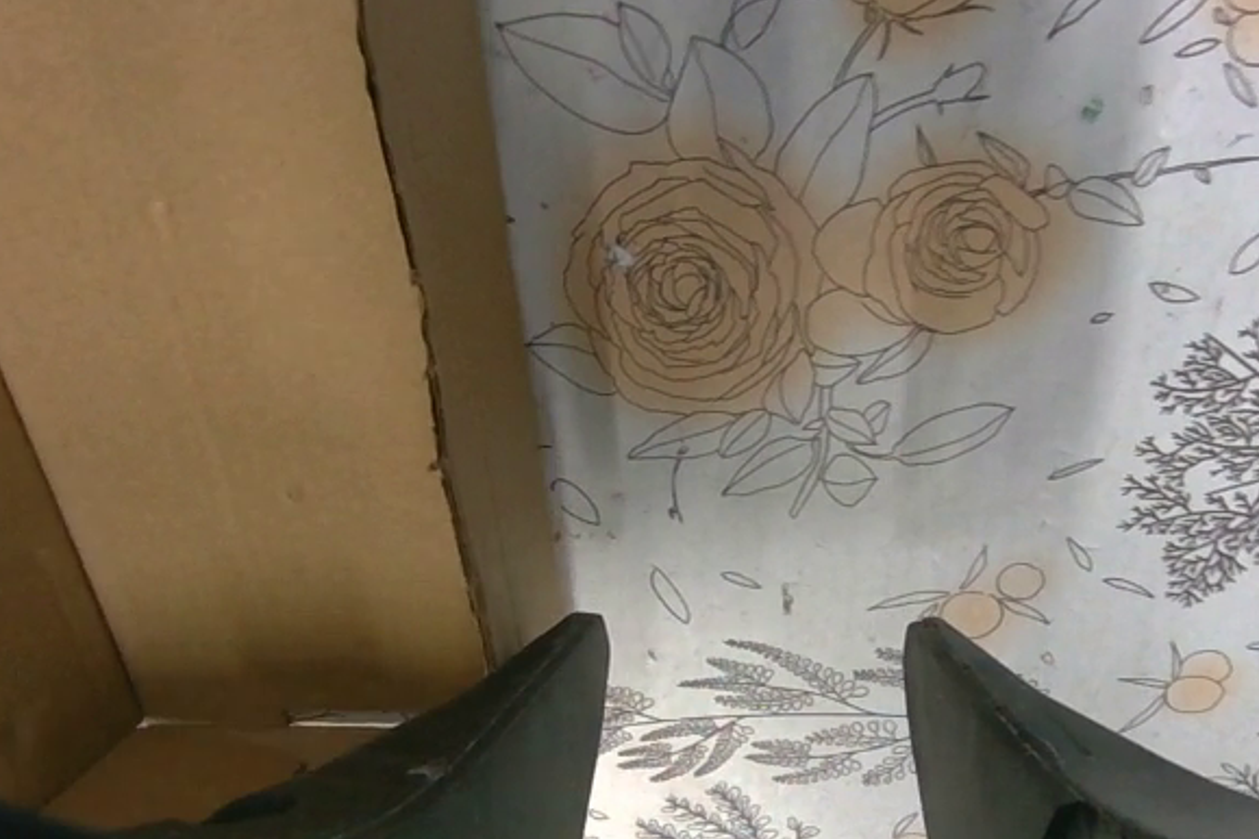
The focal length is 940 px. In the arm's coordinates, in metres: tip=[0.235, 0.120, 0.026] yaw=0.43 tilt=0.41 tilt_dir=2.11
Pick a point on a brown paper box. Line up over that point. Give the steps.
Brown paper box: at (155, 318)
Where the gripper would land: (762, 563)
Error right in the image ≈ -0.097 m
Error up in the image ≈ 0.047 m
Image right, in the arm's axes = (cos(yaw), sin(yaw)) = (cos(0.43), sin(0.43)) = (0.909, 0.417)
Image up, in the arm's axes = (-sin(yaw), cos(yaw)) = (-0.417, 0.909)
Move = error right × image right + error up × image up = -0.097 × (0.909, 0.417) + 0.047 × (-0.417, 0.909) = (-0.108, 0.002) m
Target = tip + move = (0.235, 0.120) + (-0.108, 0.002) = (0.127, 0.122) m
Distance to move = √((-0.108)² + 0.002²) = 0.108 m
Lined up before moving (within 0.02 m)? 0.108 ≥ 0.02, so no
